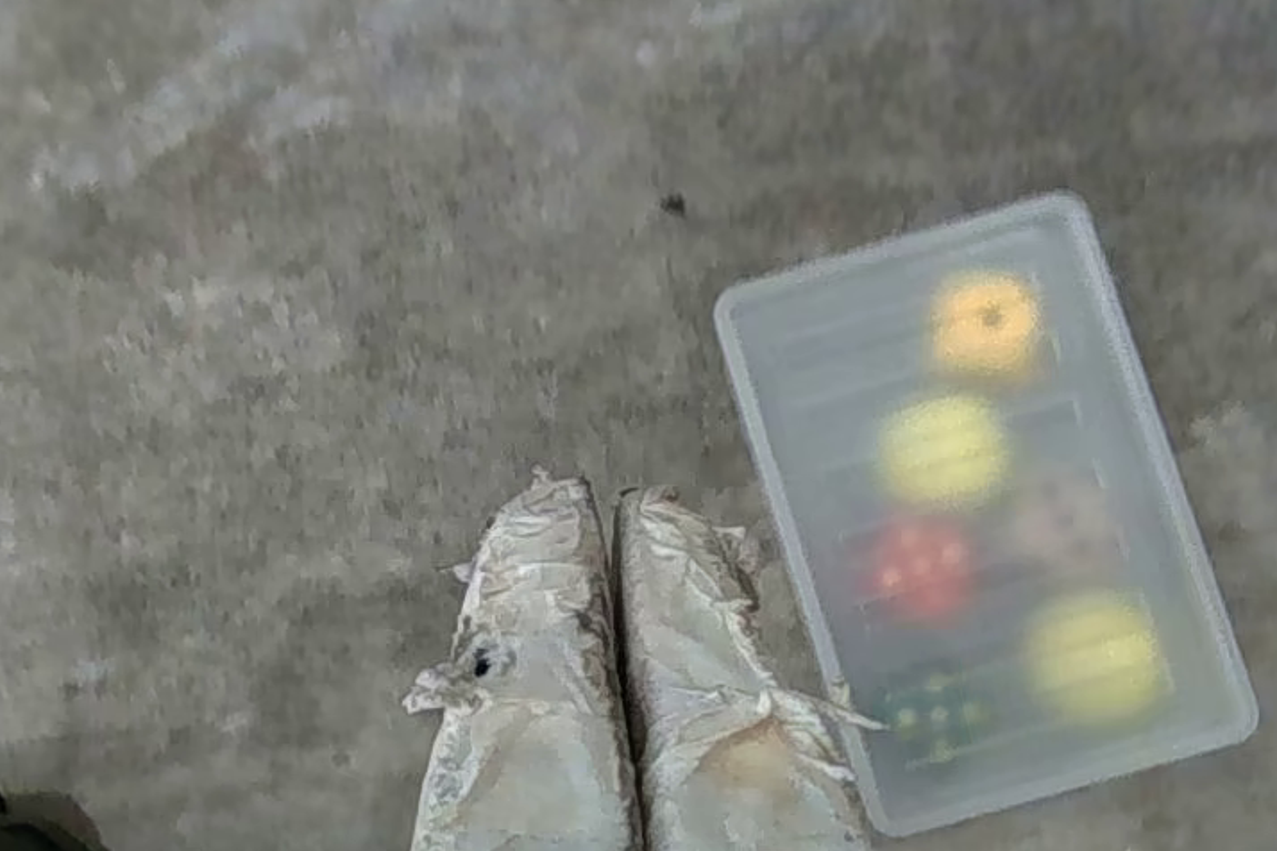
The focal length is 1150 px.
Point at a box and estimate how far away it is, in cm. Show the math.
Location: (769, 408)
Edges: (895, 237), (1071, 791)
Size in pixels = √((1071 - 895)² + (791 - 237)²) = 581 px
Actual size ≈ 27.7 cm
Depth = focal length × actual size / size in pixels = 1150 × 27.7 / 581 = 54.8 cm
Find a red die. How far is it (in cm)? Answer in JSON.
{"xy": [918, 569], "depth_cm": 56.7}
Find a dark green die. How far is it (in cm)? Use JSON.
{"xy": [939, 716], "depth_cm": 56.1}
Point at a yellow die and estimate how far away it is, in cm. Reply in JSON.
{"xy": [984, 324], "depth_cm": 56.6}
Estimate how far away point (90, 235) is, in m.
0.665
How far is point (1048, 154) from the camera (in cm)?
63.2
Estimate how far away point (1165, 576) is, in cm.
54.6
